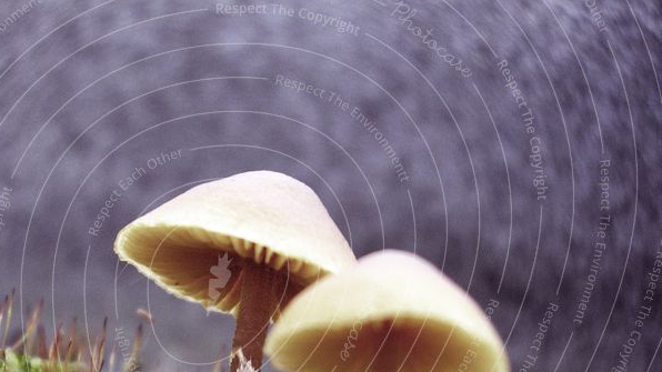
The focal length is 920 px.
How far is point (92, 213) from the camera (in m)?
0.099
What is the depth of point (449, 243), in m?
0.099
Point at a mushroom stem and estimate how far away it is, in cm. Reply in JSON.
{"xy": [248, 358], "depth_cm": 9.7}
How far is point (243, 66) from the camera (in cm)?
10.2
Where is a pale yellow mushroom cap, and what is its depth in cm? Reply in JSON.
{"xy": [409, 323], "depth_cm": 8.8}
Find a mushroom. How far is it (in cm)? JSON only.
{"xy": [239, 267], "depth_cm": 10.2}
